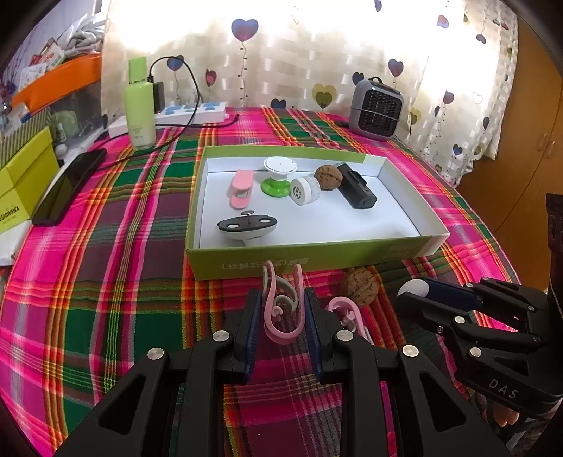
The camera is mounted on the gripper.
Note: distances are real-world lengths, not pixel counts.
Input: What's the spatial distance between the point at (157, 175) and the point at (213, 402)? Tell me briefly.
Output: Approximately 253 millimeters.
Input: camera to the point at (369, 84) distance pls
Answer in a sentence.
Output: It's roughly 331 millimeters from the lens.
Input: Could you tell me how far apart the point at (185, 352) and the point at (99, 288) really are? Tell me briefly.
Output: Approximately 123 millimeters.
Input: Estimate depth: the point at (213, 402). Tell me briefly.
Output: Roughly 47 millimeters from the viewpoint.
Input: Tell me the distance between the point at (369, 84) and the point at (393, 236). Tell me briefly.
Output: ~341 millimeters
